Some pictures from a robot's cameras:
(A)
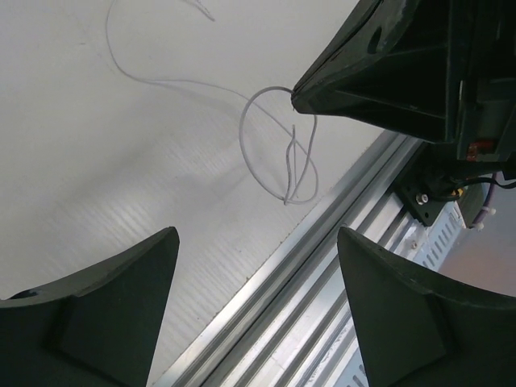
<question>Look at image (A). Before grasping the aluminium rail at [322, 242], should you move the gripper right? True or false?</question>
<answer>true</answer>
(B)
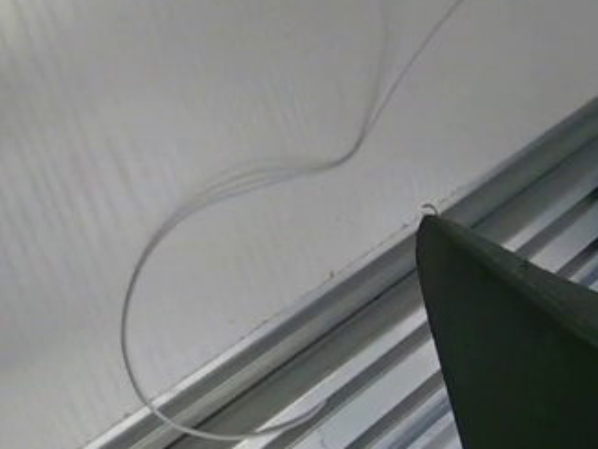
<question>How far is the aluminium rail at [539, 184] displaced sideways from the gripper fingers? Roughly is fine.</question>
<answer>right: 7 inches</answer>
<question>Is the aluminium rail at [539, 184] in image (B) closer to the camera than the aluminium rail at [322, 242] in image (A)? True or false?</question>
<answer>false</answer>
